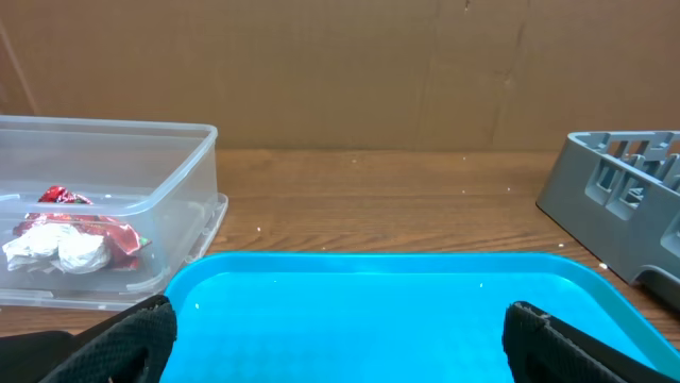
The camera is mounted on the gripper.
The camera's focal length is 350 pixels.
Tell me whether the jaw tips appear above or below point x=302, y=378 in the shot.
above
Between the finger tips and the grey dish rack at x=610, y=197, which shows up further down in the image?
the finger tips
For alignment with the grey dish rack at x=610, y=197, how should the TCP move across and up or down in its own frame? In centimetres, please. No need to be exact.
right by 30 cm and down by 10 cm
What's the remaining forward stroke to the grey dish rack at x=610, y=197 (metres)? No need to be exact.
0.26 m
